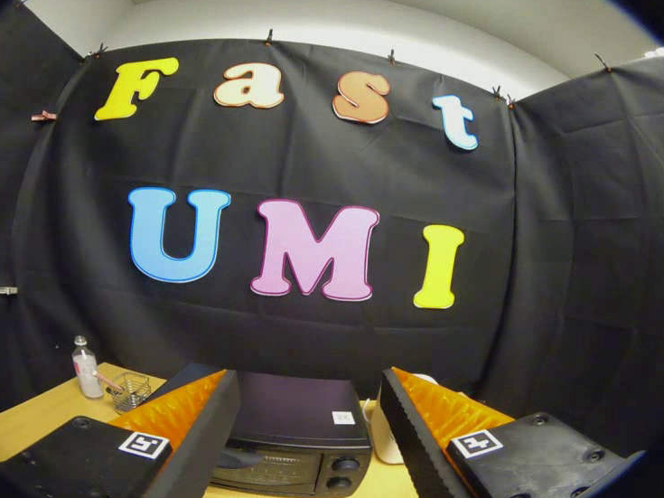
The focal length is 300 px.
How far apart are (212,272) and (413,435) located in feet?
2.633

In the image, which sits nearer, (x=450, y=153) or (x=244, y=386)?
(x=244, y=386)

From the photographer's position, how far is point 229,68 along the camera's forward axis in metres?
0.819

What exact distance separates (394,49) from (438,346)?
136.4cm

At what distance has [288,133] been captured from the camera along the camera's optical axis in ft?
2.802

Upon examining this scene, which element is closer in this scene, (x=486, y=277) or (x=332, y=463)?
(x=332, y=463)

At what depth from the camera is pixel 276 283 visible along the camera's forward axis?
0.831 m

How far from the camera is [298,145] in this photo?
85.9cm

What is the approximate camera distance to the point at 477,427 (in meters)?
0.075

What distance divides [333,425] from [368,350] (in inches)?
21.79

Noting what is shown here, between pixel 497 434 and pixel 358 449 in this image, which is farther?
pixel 358 449

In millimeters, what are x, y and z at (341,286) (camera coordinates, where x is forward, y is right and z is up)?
(869, 30, -125)

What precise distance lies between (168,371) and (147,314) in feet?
0.714

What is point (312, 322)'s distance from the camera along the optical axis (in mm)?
845

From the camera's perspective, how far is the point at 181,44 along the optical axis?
0.773m

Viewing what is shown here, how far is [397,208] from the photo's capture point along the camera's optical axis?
3.013 feet

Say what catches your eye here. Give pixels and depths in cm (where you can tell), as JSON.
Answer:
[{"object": "oven", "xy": [293, 444], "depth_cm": 28.4}, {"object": "bottle", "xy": [88, 369], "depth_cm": 43.9}, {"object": "wire basket", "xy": [131, 391]}]

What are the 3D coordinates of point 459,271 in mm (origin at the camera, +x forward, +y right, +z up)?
(958, 443, -88)
